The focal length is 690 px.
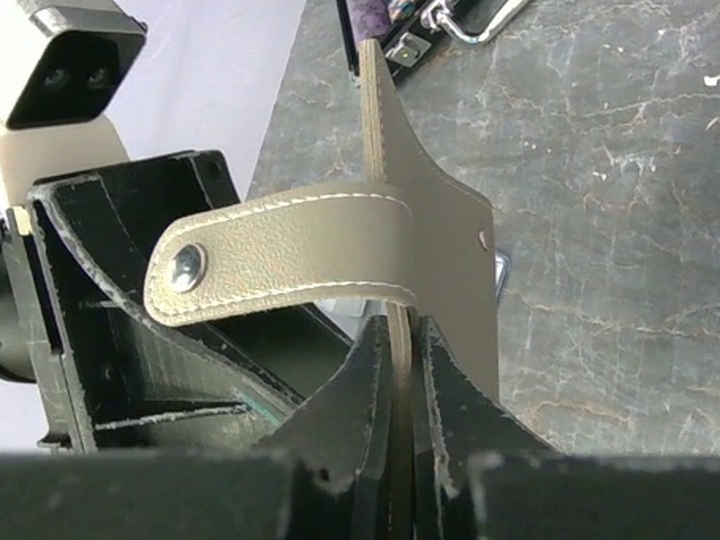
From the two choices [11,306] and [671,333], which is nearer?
[11,306]

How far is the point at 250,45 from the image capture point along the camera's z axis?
78.4cm

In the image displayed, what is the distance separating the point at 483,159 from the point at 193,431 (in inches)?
12.15

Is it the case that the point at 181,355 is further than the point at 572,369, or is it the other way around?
the point at 572,369

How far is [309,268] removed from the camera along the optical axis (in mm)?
117

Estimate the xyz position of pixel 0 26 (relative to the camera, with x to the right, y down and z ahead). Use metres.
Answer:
(-0.109, -0.074, 0.213)

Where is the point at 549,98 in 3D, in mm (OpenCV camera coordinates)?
(120, -108, 419)

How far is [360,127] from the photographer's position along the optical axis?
0.600 meters

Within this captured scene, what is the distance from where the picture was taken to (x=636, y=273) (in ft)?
1.152

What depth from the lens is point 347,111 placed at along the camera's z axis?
0.622 m

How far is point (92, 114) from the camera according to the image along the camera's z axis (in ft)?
0.809

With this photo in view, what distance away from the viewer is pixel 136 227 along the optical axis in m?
0.220

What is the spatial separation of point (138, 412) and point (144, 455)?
0.652ft

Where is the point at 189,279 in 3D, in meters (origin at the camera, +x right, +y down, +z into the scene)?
(-0.031, 0.002, 0.129)

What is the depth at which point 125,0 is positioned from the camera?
70.8 cm

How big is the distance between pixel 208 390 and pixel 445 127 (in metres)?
0.341

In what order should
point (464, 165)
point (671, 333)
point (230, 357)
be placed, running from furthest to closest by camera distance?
point (464, 165) → point (671, 333) → point (230, 357)

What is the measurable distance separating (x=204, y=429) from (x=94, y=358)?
40 mm

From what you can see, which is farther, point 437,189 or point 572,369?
point 572,369

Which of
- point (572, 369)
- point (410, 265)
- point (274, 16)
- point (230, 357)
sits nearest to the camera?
point (410, 265)

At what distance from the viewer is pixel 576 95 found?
1.318ft

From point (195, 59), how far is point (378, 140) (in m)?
0.688

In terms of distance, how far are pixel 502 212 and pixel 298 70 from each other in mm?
361
